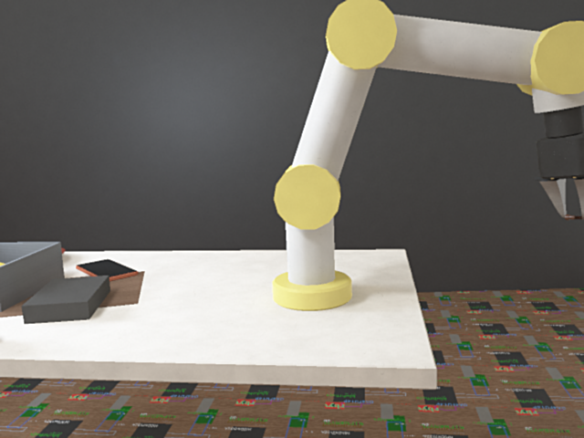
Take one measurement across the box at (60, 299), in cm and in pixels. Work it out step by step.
True size: about 12.8 cm
Edge pixels: (25, 302), (105, 296)
Apparent size = sqrt((105 - 25)^2 + (302 - 296)^2) = 80 px
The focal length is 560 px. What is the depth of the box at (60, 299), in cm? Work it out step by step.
Depth = focal length * true size / apparent size = 560 * 12.8 / 80 = 89.6 cm
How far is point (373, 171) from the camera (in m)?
3.417
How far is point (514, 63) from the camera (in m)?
0.815
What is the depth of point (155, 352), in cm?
74.5
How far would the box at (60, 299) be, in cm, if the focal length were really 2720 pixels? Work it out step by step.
Depth = focal length * true size / apparent size = 2720 * 12.8 / 80 = 435.2 cm
